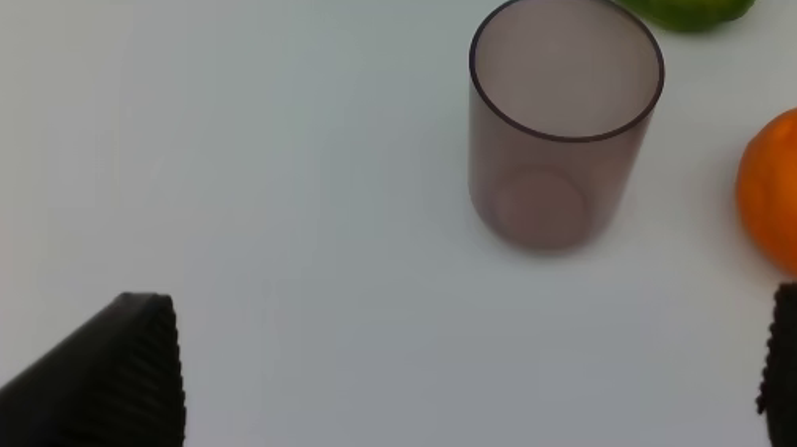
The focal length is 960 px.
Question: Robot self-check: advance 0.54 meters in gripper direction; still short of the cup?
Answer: No.

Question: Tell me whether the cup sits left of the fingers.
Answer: No.

